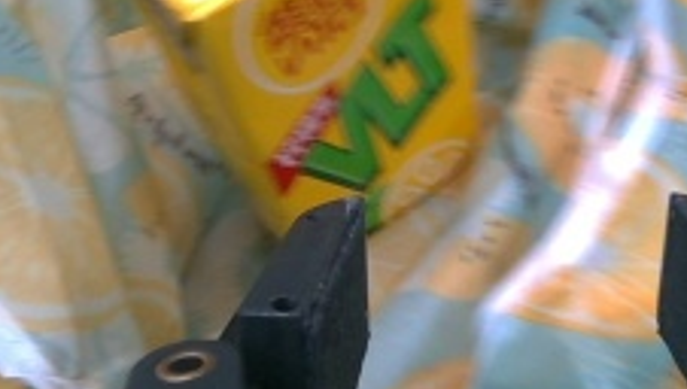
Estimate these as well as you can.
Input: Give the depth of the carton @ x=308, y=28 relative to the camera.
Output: about 138 millimetres
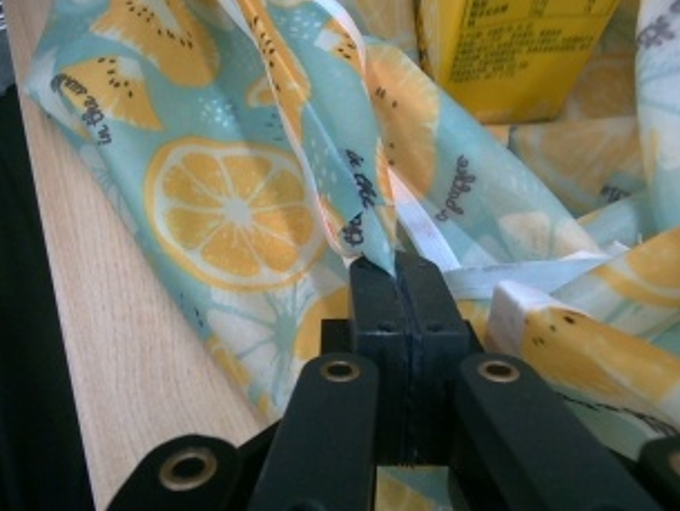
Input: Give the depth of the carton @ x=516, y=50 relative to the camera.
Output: about 128 millimetres
